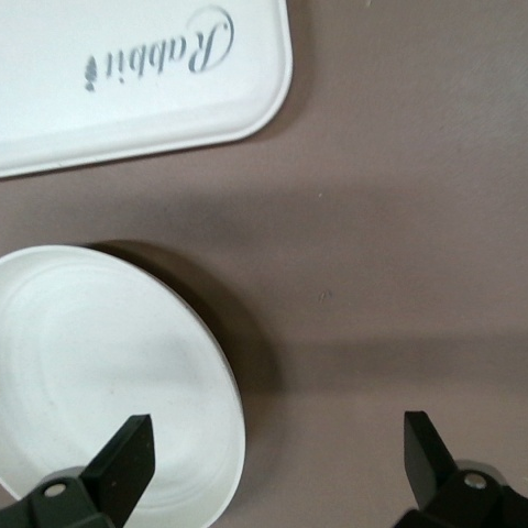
Q1. Is a plate visible?
A1. yep

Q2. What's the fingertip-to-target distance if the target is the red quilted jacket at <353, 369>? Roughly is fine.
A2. can't see any red quilted jacket

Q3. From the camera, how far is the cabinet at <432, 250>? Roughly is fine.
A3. not in this picture

